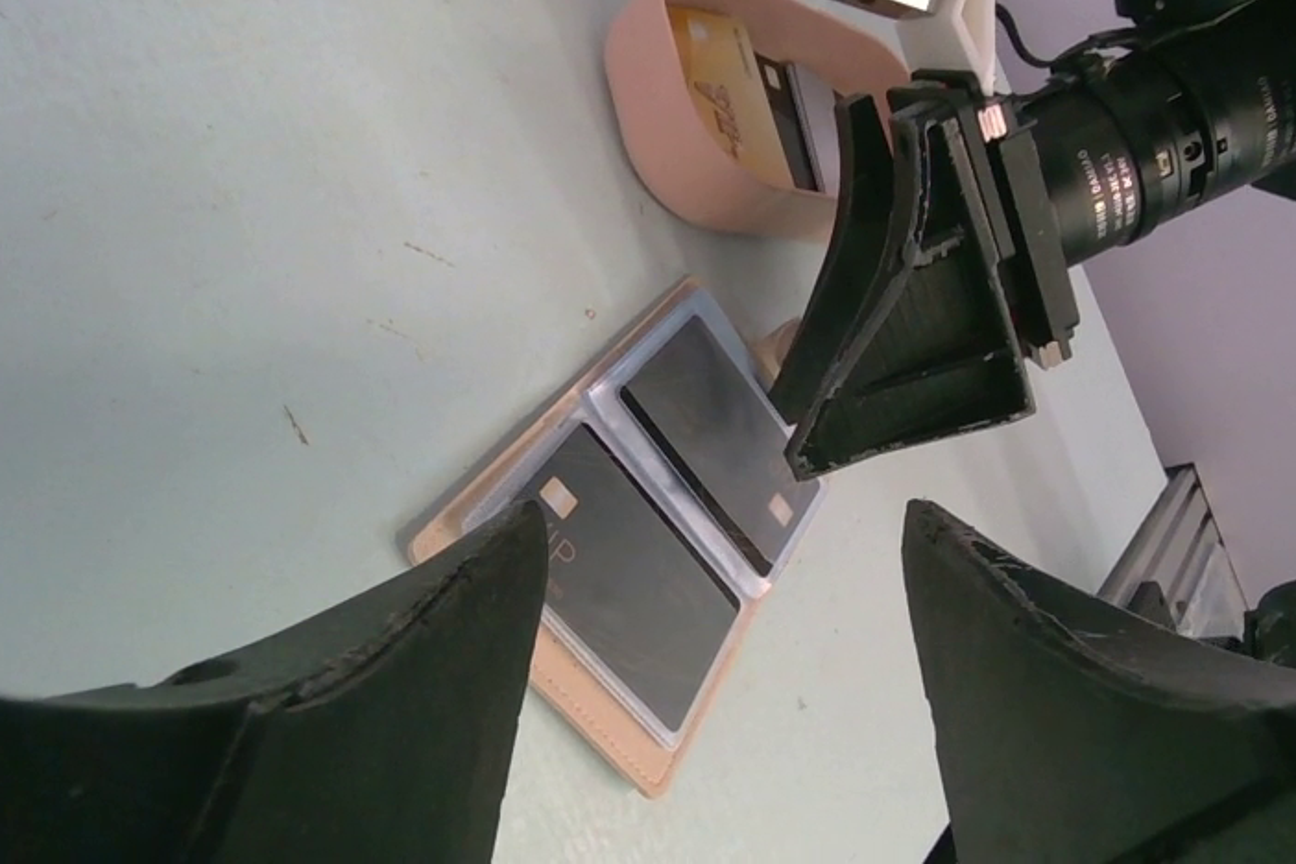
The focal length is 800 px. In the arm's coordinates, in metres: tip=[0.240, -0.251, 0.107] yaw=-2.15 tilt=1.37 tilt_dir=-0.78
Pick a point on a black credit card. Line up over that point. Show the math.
Black credit card: pixel (643, 600)
Where the gripper would land: (470, 597)
Offset right in the image ≈ 0.052 m
Offset up in the image ≈ 0.005 m
Image right, in the arm's axes = (cos(yaw), sin(yaw)) = (cos(-2.15), sin(-2.15)) = (-0.547, -0.837)
Image up, in the arm's axes = (-sin(yaw), cos(yaw)) = (0.837, -0.547)
Move = offset right × image right + offset up × image up = 0.052 × (-0.547, -0.837) + 0.005 × (0.837, -0.547) = (-0.024, -0.046) m
Goal = tip + move = (0.240, -0.251) + (-0.024, -0.046) = (0.216, -0.297) m
Distance to move = √((-0.024)² + (-0.046)²) = 0.052 m
Lined up before the move (within 0.02 m)? 0.052 ≥ 0.02, so no
